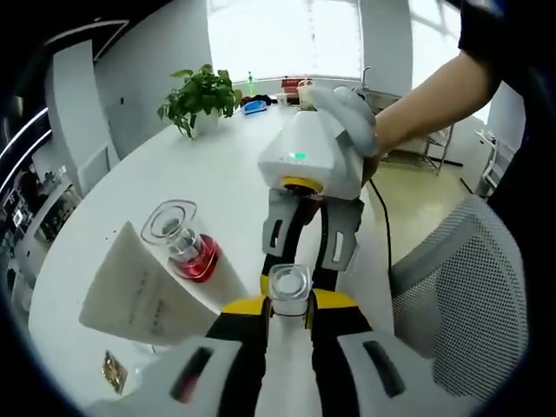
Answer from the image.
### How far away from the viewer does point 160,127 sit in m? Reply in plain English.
The image puts point 160,127 at a depth of 2.16 meters.

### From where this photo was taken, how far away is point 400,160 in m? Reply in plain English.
Point 400,160 is at a depth of 1.91 meters.

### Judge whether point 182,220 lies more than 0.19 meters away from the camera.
no

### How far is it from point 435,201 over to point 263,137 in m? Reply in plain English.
The real-world distance between point 435,201 and point 263,137 is approximately 1.87 meters.

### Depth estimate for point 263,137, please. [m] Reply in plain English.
The camera is separated from point 263,137 by 0.63 meters.

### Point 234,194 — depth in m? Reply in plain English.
The camera is separated from point 234,194 by 0.39 meters.

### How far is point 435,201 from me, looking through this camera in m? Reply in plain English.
Point 435,201 is at a depth of 1.42 meters.

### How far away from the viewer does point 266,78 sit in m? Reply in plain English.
The camera is separated from point 266,78 by 1.78 meters.

